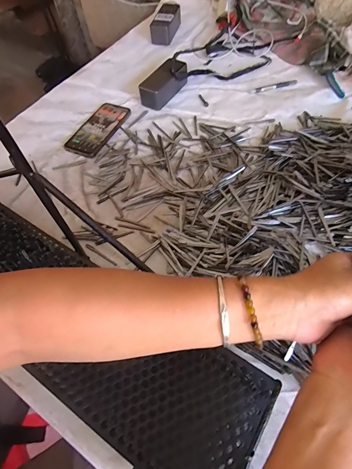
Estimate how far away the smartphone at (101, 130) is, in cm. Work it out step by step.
Opposite edges: (119, 106), (76, 154)
Actual span across the line of sight: about 13.9 cm
Span in pixels = sqrt((119 - 76)^2 + (154 - 106)^2) = 64 px
Focal length: about 290 px
Distance = focal length * actual span / span in pixels = 290 * 13.9 / 64 = 63.0 cm
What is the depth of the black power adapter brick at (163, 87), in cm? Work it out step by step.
Opposite edges: (185, 62), (142, 105)
Actual span across the line of sight: about 13.9 cm
Span in pixels = sqrt((185 - 142)^2 + (105 - 62)^2) = 61 px
Distance = focal length * actual span / span in pixels = 290 * 13.9 / 61 = 66.1 cm
